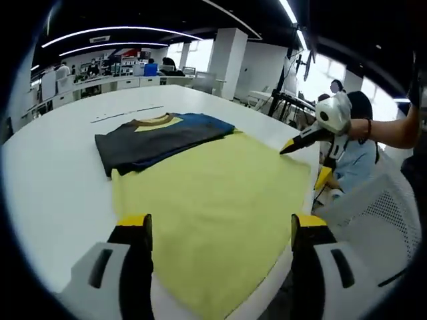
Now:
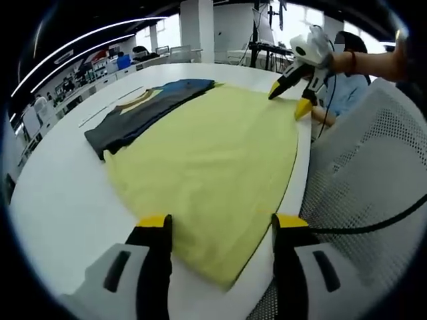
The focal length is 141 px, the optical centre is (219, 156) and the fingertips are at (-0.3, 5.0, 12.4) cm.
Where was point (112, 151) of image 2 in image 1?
[121, 171]
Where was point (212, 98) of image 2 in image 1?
[230, 145]
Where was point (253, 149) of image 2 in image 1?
[259, 214]
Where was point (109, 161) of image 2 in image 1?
[115, 182]
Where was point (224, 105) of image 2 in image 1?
[240, 158]
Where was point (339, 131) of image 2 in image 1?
[342, 206]
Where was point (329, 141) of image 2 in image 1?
[329, 212]
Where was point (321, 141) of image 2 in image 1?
[321, 211]
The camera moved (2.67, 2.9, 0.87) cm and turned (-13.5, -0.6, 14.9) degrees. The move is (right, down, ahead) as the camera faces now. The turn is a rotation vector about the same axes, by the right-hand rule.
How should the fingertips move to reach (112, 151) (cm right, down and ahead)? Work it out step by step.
Match in image 1: (121, 171)
Lens distortion: too large to triangulate
Depth by eye ≈ 18.0 cm
Right of the camera ≈ -17.5 cm
Down from the camera ≈ -0.9 cm
Offset = (right, down, depth) - fingertips = (-17.5, -0.9, 18.0) - (-0.3, 5.0, 12.4) = (-17.2, -5.9, 5.6) cm
Is that point where the fingertips would close? no
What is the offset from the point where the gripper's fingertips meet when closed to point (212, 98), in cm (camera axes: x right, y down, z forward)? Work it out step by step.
Match in image 1: (230, 145)
Lens distortion: too large to triangulate
Depth by eye ≈ 30.1 cm
Right of the camera ≈ -1.7 cm
Down from the camera ≈ -13.2 cm
Offset = (right, down, depth) - fingertips = (-1.7, -13.2, 30.1) - (-0.3, 5.0, 12.4) = (-1.4, -18.2, 17.7) cm
Is that point where the fingertips would close? no
